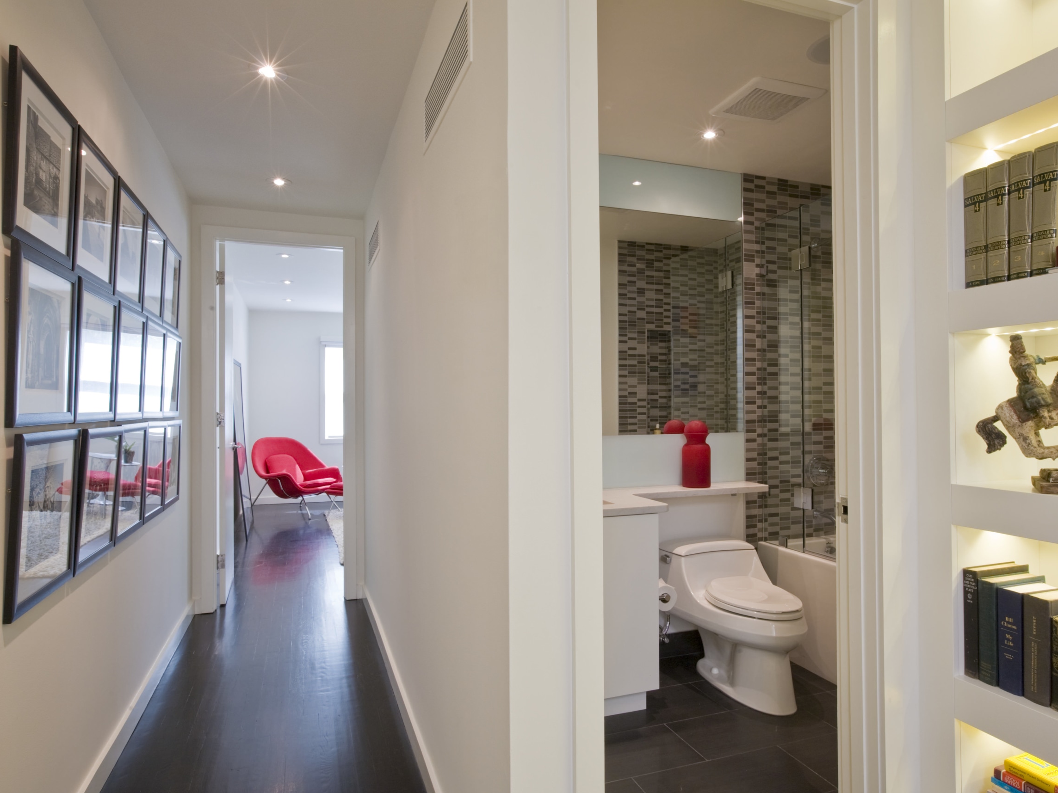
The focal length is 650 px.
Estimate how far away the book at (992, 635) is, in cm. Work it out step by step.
Endpoints: (1027, 571), (979, 679)
Real size ≈ 26.3 cm
Size in pixels = sqrt((1027 - 979)^2 + (679 - 571)^2) = 118 px
Distance = focal length * real size / size in pixels = 650 * 26.3 / 118 = 144.9 cm
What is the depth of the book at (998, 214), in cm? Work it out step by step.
Endpoints: (997, 161), (997, 282)
Real size ≈ 27.0 cm
Size in pixels = 282 - 161 = 121 px
Distance = focal length * real size / size in pixels = 650 * 27.0 / 121 = 145.0 cm
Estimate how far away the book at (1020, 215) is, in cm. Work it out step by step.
Endpoints: (1020, 152), (1020, 278)
Real size ≈ 27.4 cm
Size in pixels = 278 - 152 = 126 px
Distance = focal length * real size / size in pixels = 650 * 27.4 / 126 = 141.3 cm
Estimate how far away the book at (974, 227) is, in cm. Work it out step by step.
Endpoints: (974, 169), (974, 286)
Real size ≈ 26.8 cm
Size in pixels = 286 - 169 = 117 px
Distance = focal length * real size / size in pixels = 650 * 26.8 / 117 = 148.9 cm
